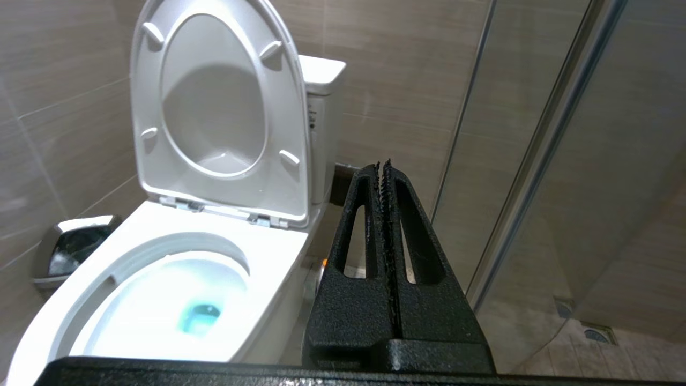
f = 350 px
Note to self: check how much farther the point at (479, 264) is from the camera than the point at (79, 284). [metres]
Answer:
Estimated 0.462 m.
What distance is the point at (632, 40) from the camera at, in metres?
Answer:
Looks like 0.728 m.
How far into the scene is the point at (298, 267), counting from the camera, in metres?
Answer:
About 0.764 m.
For this image, determine the depth of the point at (648, 42). [metres]
Answer:
0.725 m from the camera.
